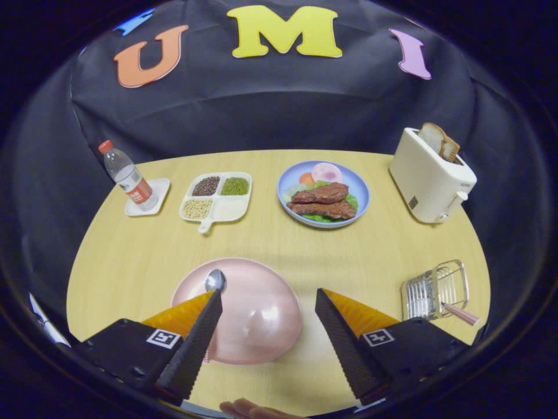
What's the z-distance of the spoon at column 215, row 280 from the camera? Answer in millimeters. It's about 271 millimeters away.
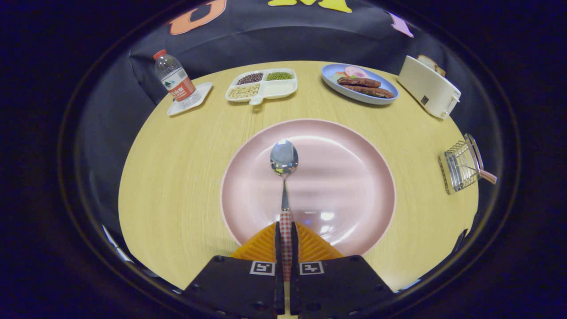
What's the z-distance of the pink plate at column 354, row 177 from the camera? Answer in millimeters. It's about 162 millimeters away.
